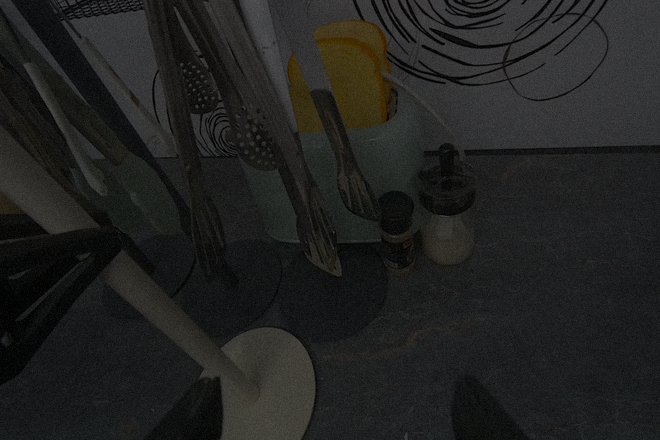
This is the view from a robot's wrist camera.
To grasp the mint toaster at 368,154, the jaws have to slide right.
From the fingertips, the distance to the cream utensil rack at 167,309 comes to 8 inches.
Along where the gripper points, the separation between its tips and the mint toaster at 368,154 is 12 inches.
